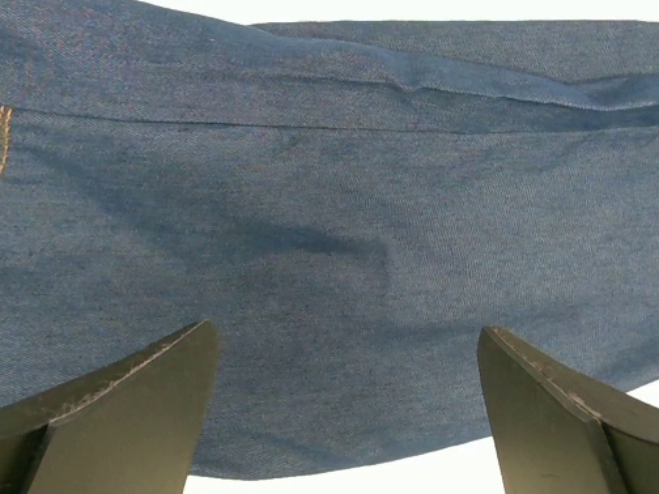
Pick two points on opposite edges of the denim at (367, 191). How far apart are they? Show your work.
Real size ≈ 23.6 cm
Opposite edges: (345, 468), (381, 21)
Size in the image = √((381 − 345)² + (468 − 21)²) = 448 px
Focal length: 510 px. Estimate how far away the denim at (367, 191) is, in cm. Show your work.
Depth = focal length × real size ÷ size in the image = 510 × 23.6 ÷ 448 = 26.9 cm
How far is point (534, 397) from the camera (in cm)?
10.2
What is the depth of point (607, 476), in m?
0.071
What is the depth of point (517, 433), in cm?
11.3
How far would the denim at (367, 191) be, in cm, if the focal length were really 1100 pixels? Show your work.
Depth = focal length × real size ÷ size in the image = 1100 × 23.6 ÷ 448 = 57.9 cm
